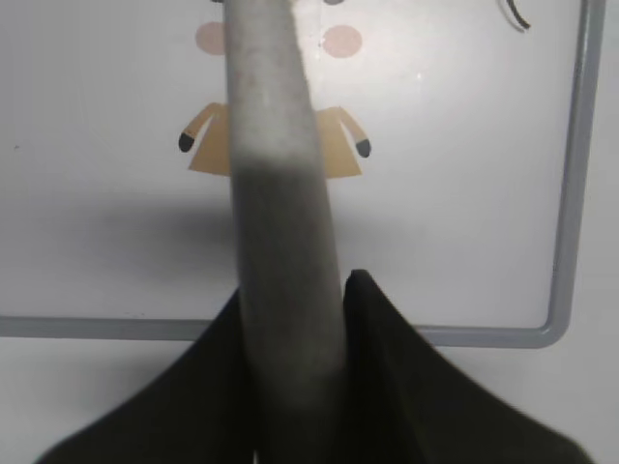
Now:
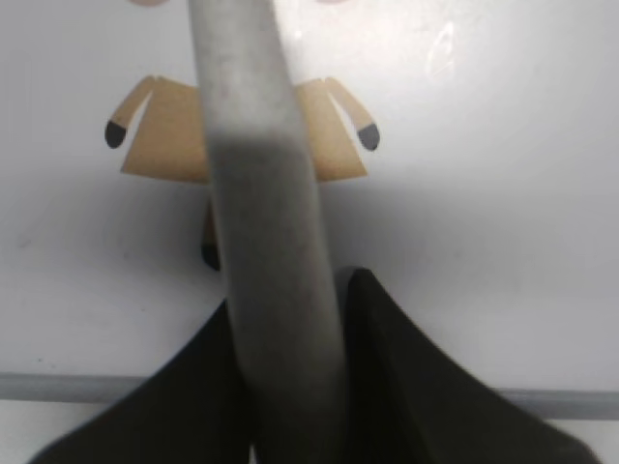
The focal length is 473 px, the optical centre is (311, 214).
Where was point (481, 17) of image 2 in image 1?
[438, 70]
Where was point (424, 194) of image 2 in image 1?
[401, 187]
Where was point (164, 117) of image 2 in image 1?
[222, 131]
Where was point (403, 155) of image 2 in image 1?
[388, 159]
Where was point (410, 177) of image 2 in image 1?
[392, 175]
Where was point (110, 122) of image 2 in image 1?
[183, 134]
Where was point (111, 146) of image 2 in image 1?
[183, 150]
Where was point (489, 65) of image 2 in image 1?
[444, 101]
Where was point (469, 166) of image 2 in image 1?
[432, 168]
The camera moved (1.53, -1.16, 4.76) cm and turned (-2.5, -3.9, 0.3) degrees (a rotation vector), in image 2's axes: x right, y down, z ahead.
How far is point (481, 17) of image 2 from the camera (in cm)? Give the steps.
In image 1: (438, 70)
Lens distortion: small
Corrected for the turn = (438, 70) rotated by (2.5, 3.9, -0.3) degrees = (475, 43)
Disparity in y = 43 − 17 = 26 px
Pixels from centre = 43 − 214 = -171 px
Depth = (focal length × move down − pixels from centre × move ahead) / disparity = (473 × (-1.16) − (-171) × 4.76) / 26 = (-548.68 − (-813.96)) / 26 = 265.28 / 26 = 10.2 cm
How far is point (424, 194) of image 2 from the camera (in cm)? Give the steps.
In image 1: (401, 187)
Lens distortion: small
Corrected for the turn = (401, 187) rotated by (2.5, 3.9, -0.3) degrees = (435, 165)
Disparity in y = 165 − 194 = -29 px
Pixels from centre = 165 − 214 = -49 px
Depth = (focal length × move down − pixels from centre × move ahead) / disparity = (473 × (-1.16) − (-49) × 4.76) / (-29) = (-548.68 − (-233.24)) / (-29) = -315.44 / (-29) = 10.9 cm
